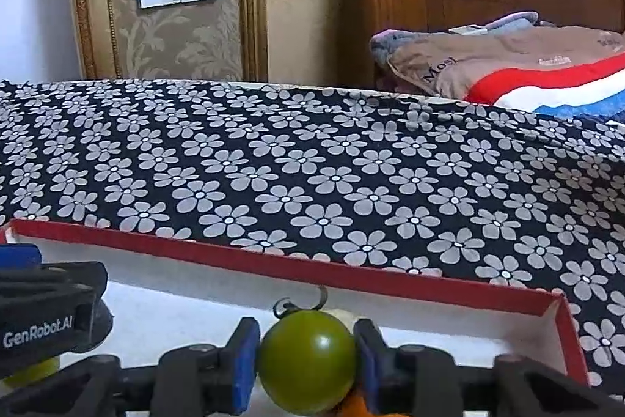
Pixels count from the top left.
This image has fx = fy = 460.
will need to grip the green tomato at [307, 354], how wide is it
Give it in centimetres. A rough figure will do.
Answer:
About 3 cm.
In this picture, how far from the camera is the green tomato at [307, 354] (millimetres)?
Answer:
About 121 mm.
